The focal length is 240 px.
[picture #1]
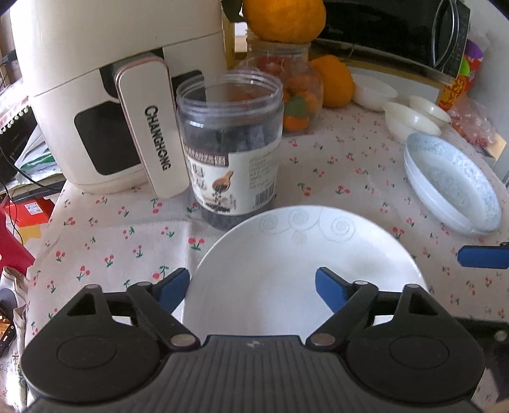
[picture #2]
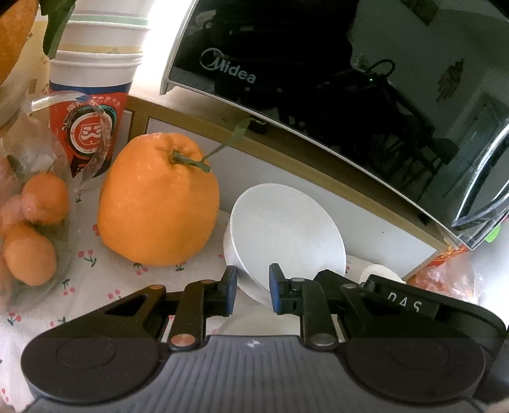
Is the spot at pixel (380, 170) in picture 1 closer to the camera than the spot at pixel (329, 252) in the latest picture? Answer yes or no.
No
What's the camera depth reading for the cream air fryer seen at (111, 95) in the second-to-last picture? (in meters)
0.153
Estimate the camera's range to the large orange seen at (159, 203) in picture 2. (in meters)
0.152
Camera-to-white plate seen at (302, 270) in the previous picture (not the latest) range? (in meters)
0.180
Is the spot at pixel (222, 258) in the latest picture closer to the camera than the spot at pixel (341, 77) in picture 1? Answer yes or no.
Yes
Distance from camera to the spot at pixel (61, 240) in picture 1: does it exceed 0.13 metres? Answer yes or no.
Yes
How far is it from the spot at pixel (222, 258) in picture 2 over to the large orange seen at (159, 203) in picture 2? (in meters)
0.097
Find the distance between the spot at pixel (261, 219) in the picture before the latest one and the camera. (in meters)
0.181
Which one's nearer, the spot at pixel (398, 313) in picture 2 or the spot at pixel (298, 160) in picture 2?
spot at pixel (398, 313) in picture 2
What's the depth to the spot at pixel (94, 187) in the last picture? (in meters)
0.196
